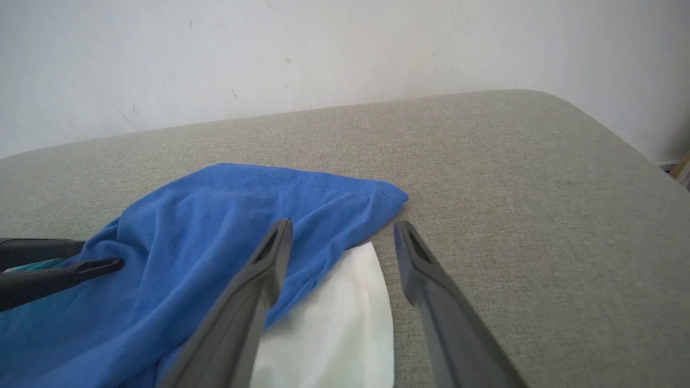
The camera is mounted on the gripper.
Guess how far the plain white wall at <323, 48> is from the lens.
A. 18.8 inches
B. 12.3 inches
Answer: A
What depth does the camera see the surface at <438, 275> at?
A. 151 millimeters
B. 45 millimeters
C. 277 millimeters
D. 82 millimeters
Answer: D
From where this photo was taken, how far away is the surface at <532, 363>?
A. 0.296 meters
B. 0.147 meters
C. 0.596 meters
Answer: B
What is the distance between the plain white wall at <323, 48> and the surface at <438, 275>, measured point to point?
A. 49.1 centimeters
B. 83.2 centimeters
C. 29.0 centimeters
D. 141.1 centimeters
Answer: A
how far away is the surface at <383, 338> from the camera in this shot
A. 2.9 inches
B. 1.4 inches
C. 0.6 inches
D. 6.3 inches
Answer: D
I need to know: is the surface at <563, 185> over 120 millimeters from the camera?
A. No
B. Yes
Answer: B
